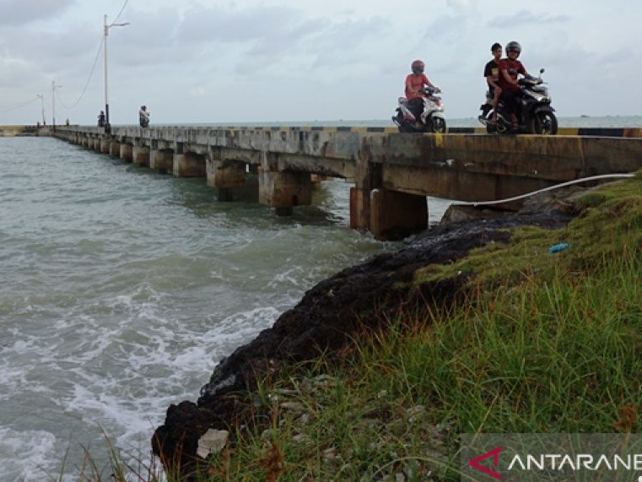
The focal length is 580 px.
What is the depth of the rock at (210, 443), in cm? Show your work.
Endpoints: (197, 443), (227, 443)
Real span ≈ 14.0 cm
Span in pixels = 227 - 197 = 30 px
Distance from the camera = focal length × real span / span in pixels = 580 × 14.0 / 30 = 270.7 cm
